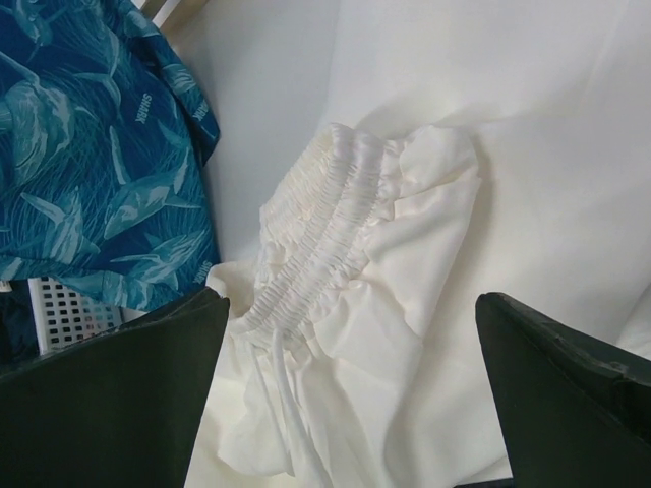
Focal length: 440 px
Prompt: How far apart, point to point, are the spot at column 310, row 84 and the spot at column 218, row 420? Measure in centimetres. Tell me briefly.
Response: Roughly 29.2 centimeters.

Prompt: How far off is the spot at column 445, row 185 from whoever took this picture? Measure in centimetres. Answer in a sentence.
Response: It's 22.1 centimeters away.

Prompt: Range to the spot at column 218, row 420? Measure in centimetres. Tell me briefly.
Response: About 38.7 centimeters.

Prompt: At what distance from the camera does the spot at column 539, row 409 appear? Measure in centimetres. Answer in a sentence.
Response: I'd estimate 9.5 centimeters.

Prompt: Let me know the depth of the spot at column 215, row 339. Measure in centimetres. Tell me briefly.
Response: Close to 14.1 centimeters.

